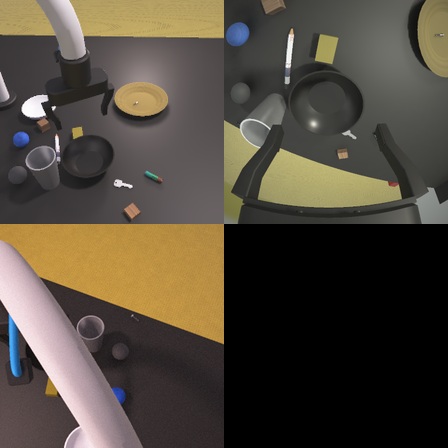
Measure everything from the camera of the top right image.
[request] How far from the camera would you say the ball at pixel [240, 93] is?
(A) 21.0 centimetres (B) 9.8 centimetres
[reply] (A)
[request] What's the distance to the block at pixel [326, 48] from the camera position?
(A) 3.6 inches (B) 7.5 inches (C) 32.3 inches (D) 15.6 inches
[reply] (B)
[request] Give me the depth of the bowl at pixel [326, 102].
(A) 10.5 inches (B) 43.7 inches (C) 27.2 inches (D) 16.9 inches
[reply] (A)
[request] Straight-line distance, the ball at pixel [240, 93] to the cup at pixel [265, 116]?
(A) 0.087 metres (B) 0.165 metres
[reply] (A)
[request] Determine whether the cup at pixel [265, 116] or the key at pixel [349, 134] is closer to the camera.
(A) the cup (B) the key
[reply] (A)
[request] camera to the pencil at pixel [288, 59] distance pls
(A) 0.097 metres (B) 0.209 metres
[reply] (B)
